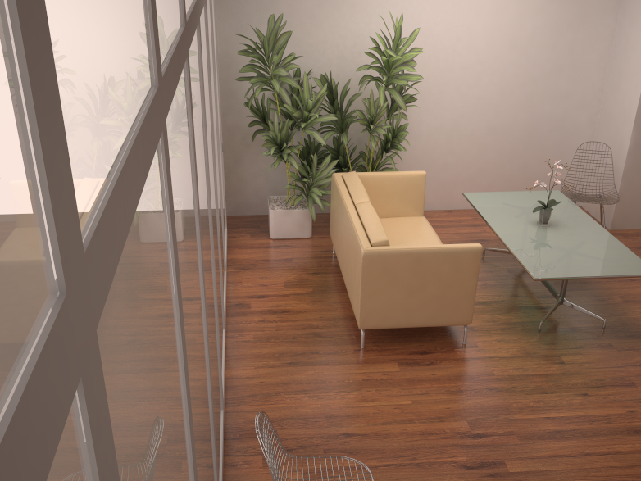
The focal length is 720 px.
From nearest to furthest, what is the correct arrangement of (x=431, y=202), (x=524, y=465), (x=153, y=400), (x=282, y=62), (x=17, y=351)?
(x=17, y=351) < (x=153, y=400) < (x=524, y=465) < (x=282, y=62) < (x=431, y=202)

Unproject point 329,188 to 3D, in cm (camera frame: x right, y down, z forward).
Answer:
(9, -56, 789)

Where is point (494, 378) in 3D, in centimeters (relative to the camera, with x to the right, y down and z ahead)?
(122, 97, 503)

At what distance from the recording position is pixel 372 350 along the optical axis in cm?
535

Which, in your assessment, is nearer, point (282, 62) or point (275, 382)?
point (275, 382)

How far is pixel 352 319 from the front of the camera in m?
5.79

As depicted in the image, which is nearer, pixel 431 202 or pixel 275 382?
pixel 275 382

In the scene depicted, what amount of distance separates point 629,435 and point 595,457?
1.18 ft

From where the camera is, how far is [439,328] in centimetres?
568

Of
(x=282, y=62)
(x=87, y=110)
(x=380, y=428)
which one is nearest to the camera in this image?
(x=87, y=110)

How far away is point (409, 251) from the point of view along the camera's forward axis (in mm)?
5110

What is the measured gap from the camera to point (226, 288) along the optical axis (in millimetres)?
6273

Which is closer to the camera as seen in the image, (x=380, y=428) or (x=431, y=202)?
(x=380, y=428)

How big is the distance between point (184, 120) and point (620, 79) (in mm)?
6218

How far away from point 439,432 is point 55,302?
13.3 feet

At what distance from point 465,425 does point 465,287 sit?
44.1 inches

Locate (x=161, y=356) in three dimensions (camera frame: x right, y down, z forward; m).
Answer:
(-0.34, 0.24, 1.51)

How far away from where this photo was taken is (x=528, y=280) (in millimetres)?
6494

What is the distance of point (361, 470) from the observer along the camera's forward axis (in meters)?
4.11

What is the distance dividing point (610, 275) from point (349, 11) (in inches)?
142

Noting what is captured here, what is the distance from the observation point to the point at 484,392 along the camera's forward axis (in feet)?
16.0

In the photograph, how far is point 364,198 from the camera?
5941 millimetres

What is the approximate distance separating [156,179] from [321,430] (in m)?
3.19
